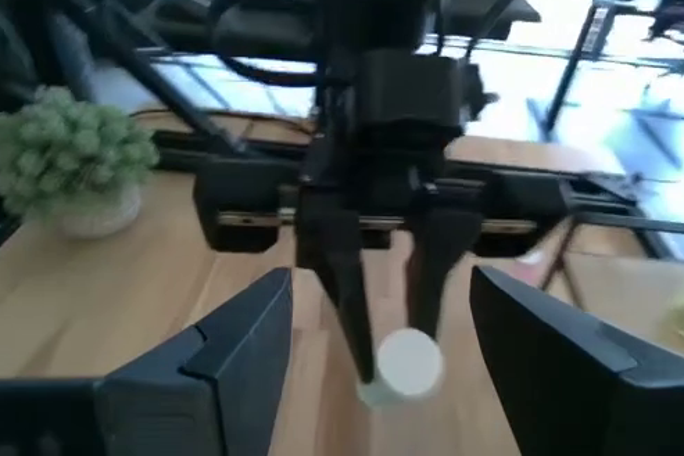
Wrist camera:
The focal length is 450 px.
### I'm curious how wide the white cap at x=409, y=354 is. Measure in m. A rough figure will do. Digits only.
0.03

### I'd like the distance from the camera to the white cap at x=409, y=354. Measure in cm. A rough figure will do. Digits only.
18

